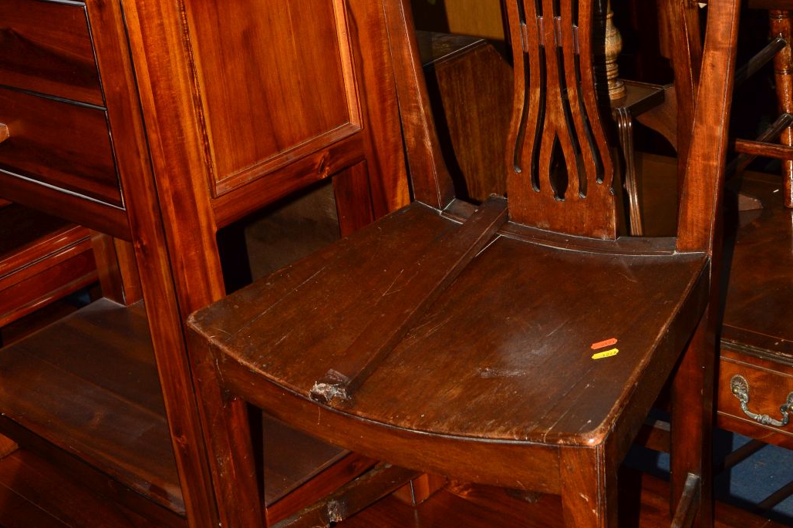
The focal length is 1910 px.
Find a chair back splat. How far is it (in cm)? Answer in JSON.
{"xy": [564, 6], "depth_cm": 195.9}
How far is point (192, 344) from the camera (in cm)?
190.9
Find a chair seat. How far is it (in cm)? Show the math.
Location: (470, 329)
Endpoints: (194, 329), (692, 329)
Span in the image = 692 - 194 = 498 px
Physical span ≈ 48.2 cm
Distance = focal length × physical span / span in the image = 1910 × 48.2 / 498 = 184.9 cm
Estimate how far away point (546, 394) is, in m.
1.72
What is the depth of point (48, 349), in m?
2.53
